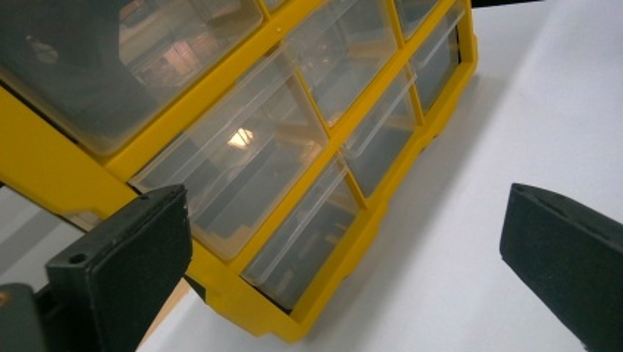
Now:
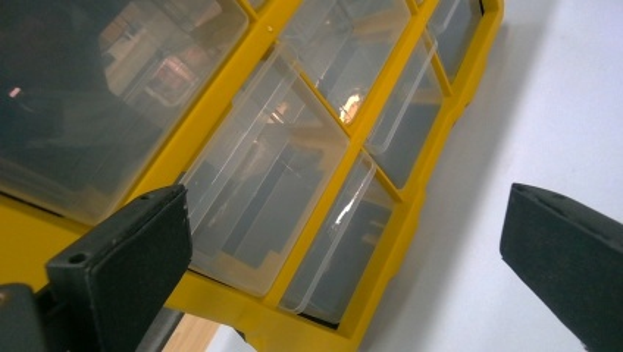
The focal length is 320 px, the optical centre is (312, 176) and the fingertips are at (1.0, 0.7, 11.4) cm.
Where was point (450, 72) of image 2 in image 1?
[424, 106]
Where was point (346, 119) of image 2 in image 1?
[329, 123]
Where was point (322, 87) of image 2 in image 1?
[314, 92]
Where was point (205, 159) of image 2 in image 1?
[190, 137]
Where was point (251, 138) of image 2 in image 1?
[237, 125]
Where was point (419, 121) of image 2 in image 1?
[391, 142]
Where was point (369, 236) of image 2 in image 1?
[332, 236]
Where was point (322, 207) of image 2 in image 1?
[295, 193]
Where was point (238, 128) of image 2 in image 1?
[227, 113]
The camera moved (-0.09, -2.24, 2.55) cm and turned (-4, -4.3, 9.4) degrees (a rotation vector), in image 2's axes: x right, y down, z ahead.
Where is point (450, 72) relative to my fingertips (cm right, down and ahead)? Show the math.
In image 1: (424, 106)
Lens distortion: small
Without the rotation = (424, 106) rotated by (4, 4.3, -9.4) degrees = (439, 59)
Shift in y = 59 - 72 = -13 px
Pixels from centre = 59 - 176 = -117 px
Depth = (focal length · move down - pixels from centre · move ahead) / shift = (320 · (-2.24) - (-117) · 2.55) / (-13) = (-716.8 - (-298.35)) / (-13) = -418.45 / (-13) = 32.2 cm
Right of the camera = (x - centre x) · depth / focal length = (450 - 312) · 32.2 / 320 = 13.9 cm
Down from the camera = (y - centre y) · depth / focal length = (72 - 176) · 32.2 / 320 = -10.5 cm
Offset = (right, down, depth) - fingertips = (13.9, -10.5, 32.2) - (1.0, 0.7, 11.4) = (12.9, -11.2, 20.8) cm
Between the fingers? no
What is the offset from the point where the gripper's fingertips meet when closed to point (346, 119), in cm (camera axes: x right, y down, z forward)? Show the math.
In image 1: (329, 123)
Lens distortion: small
Without the rotation = (329, 123) rotated by (4, 4.3, -9.4) degrees = (343, 95)
Shift in y = 95 - 119 = -24 px
Pixels from centre = 95 - 176 = -81 px
Depth = (focal length · move down - pixels from centre · move ahead) / shift = (320 · (-2.24) - (-81) · 2.55) / (-24) = (-716.8 - (-206.55)) / (-24) = -510.25 / (-24) = 21.3 cm
Right of the camera = (x - centre x) · depth / focal length = (346 - 312) · 21.3 / 320 = 2.3 cm
Down from the camera = (y - centre y) · depth / focal length = (119 - 176) · 21.3 / 320 = -3.8 cm
Offset = (right, down, depth) - fingertips = (2.3, -3.8, 21.3) - (1.0, 0.7, 11.4) = (1.3, -4.5, 9.9) cm
Between the fingers? no
